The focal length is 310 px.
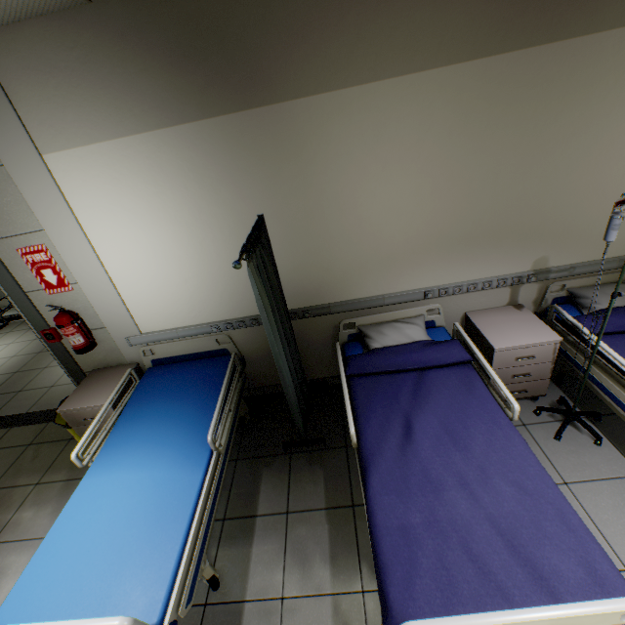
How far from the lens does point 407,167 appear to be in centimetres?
233

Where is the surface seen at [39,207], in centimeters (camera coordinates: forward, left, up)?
(245, 214, 82)

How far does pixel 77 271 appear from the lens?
2.73 m

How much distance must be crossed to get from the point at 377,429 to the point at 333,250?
4.76 ft

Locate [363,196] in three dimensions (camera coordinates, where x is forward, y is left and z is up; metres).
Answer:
(2.44, -0.40, 0.90)

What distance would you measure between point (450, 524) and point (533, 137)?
2577mm

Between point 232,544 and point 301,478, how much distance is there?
25.9 inches

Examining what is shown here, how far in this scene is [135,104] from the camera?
2.12m

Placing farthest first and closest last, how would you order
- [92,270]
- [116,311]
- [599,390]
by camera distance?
[116,311] → [92,270] → [599,390]

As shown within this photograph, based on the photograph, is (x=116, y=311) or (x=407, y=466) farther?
(x=116, y=311)

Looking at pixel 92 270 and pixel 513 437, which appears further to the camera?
pixel 92 270

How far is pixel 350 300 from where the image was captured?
114 inches

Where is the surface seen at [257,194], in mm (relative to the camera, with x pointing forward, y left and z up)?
(2426, 428, 913)

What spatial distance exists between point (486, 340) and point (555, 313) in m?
0.72

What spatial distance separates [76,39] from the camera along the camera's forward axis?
6.39 ft

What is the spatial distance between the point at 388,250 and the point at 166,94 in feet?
6.43

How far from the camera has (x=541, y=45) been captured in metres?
1.98

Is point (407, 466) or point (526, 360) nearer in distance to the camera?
point (407, 466)

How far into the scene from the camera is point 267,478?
2.64 m

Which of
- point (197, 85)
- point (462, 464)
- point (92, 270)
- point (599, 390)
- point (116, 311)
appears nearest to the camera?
point (462, 464)

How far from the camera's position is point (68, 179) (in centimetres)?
236

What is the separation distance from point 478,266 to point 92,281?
3.41 metres

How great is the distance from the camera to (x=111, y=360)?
327 centimetres
